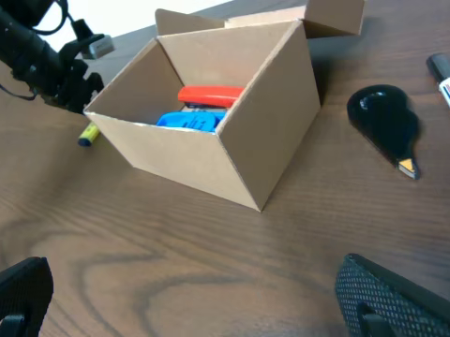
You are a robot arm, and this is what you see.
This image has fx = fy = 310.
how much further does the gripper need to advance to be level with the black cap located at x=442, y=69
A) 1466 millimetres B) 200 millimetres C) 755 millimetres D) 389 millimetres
B)
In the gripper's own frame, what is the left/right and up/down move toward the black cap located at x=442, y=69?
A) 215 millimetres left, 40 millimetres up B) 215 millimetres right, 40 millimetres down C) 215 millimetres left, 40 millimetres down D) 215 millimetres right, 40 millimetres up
D)
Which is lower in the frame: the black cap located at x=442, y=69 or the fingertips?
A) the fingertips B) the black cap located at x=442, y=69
A)
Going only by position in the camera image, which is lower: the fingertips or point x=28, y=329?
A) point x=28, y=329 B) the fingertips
A)
